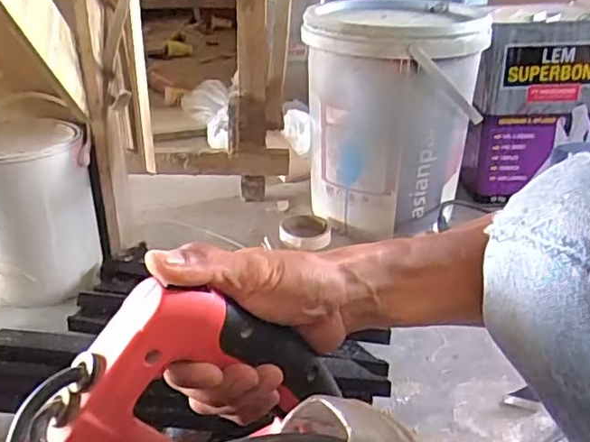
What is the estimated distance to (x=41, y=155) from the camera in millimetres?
799

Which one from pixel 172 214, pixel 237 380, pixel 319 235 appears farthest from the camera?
pixel 172 214

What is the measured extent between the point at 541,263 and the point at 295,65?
4.428 feet

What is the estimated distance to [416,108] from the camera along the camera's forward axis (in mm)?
923

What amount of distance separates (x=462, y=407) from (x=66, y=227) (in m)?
0.575

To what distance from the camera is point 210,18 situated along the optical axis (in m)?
2.486

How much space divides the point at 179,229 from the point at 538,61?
67.7 cm

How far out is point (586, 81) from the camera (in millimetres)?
1038

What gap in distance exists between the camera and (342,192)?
3.362 feet

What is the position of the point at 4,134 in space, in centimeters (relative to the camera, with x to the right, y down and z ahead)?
(-41.8, -12.4, 86.5)

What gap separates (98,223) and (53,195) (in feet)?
0.338

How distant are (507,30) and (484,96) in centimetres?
11.7

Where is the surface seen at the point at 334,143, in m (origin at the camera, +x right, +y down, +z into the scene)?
(0.065, -0.126, 0.992)

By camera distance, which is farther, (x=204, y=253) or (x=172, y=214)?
(x=172, y=214)

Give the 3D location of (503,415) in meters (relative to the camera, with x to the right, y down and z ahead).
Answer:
(0.239, 0.223, 0.701)

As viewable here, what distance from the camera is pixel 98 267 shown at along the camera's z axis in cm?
90.1

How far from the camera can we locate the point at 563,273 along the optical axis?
0.288 meters

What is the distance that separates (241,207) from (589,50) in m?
0.666

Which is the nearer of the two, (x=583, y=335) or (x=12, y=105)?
(x=583, y=335)

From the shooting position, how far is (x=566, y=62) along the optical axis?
1.023 m

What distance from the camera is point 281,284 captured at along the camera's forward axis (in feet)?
1.085

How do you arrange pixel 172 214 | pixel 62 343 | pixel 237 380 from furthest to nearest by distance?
pixel 172 214
pixel 62 343
pixel 237 380

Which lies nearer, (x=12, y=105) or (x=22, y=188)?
(x=22, y=188)
